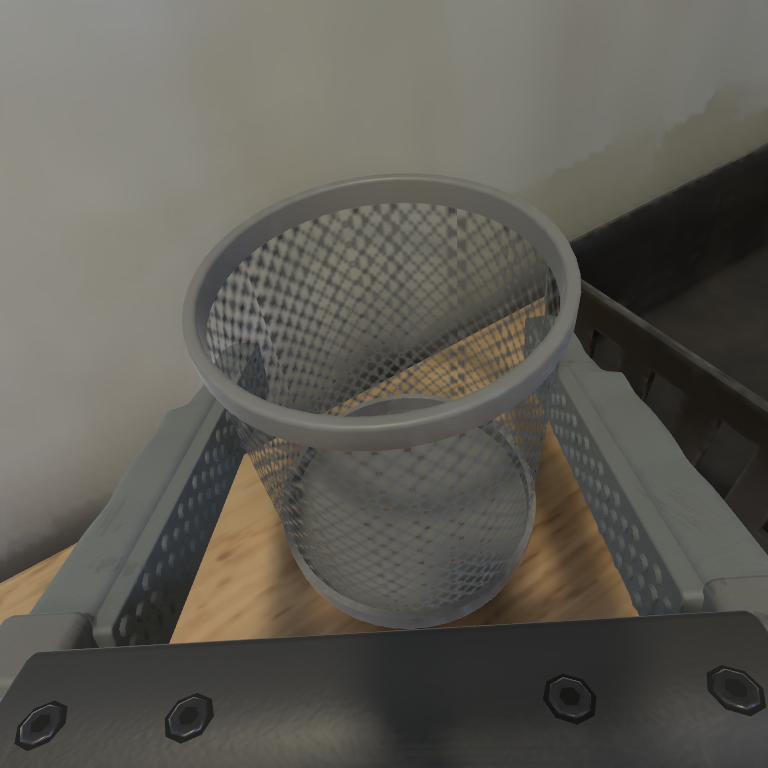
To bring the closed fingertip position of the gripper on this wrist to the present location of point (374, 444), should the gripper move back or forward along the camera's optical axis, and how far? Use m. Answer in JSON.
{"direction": "back", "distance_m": 0.076}

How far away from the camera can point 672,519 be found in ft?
0.278

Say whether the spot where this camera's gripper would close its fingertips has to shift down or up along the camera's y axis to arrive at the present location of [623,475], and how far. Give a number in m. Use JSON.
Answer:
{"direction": "down", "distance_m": 0.024}

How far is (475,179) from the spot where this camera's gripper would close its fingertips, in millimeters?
100

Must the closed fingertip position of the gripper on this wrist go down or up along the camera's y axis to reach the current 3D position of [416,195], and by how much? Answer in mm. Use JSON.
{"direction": "up", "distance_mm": 40}

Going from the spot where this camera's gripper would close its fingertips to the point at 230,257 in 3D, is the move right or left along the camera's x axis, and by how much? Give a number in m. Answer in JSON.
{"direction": "left", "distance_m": 0.039}

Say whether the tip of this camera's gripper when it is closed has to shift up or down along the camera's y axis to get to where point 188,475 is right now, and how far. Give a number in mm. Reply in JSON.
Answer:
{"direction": "down", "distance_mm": 27}

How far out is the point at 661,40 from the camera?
0.764 feet

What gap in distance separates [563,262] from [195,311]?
76mm

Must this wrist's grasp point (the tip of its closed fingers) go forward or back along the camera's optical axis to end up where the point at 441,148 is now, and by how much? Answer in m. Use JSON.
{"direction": "forward", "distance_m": 0.040}

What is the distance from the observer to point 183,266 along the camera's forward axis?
182mm

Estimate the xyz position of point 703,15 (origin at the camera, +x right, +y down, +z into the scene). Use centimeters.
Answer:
(13.6, -15.7, 23.7)

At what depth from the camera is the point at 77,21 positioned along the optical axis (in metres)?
0.131

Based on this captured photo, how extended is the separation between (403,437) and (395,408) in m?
0.121

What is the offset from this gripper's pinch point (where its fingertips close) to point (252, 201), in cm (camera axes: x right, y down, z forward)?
(-4.5, -5.1, 1.3)

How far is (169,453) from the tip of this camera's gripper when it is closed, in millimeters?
74

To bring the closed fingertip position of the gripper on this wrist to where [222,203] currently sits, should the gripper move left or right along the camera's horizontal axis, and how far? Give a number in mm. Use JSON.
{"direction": "left", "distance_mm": 54}

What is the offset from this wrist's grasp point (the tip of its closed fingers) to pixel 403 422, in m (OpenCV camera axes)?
(0.001, 0.015, -0.079)

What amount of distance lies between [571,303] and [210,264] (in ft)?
0.254

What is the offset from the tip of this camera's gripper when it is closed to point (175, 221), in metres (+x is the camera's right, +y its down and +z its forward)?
(-0.067, -0.041, 0.004)
